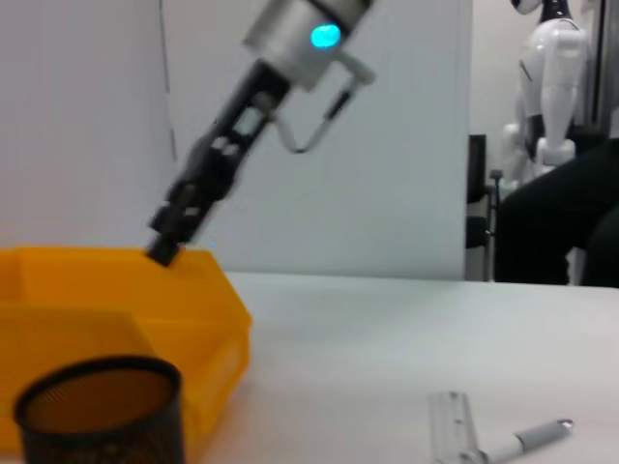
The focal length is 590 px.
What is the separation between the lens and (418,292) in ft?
2.413

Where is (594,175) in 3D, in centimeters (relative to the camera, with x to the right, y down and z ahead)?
(54.7, -11.1, 111.7)

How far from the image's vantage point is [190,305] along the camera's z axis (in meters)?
0.500

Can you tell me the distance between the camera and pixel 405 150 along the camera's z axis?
2.502ft

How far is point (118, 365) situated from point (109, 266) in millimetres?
182

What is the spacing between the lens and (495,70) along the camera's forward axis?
8.068 feet

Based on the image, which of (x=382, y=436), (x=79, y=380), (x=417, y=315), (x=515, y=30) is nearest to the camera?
(x=79, y=380)

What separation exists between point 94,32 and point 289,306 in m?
0.375

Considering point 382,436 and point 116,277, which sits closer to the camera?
point 382,436

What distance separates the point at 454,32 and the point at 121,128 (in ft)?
1.363

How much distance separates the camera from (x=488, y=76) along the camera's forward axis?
8.108 ft

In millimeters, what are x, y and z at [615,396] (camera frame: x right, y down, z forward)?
(254, 132, 483)

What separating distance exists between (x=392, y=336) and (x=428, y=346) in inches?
1.59

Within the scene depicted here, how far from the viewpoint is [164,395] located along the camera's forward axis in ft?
1.087

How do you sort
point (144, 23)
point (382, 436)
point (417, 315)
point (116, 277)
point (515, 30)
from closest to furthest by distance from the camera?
point (382, 436), point (116, 277), point (417, 315), point (144, 23), point (515, 30)

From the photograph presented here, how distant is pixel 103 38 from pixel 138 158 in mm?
148

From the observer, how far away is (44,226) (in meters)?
0.571

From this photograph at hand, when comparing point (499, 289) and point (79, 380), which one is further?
point (499, 289)

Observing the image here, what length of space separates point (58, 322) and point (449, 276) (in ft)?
1.766

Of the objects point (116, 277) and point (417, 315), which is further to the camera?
point (417, 315)

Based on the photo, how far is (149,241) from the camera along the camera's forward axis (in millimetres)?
771

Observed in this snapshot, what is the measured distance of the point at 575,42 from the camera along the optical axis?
5.490ft

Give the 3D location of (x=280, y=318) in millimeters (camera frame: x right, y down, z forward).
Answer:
(-25, 96, 668)
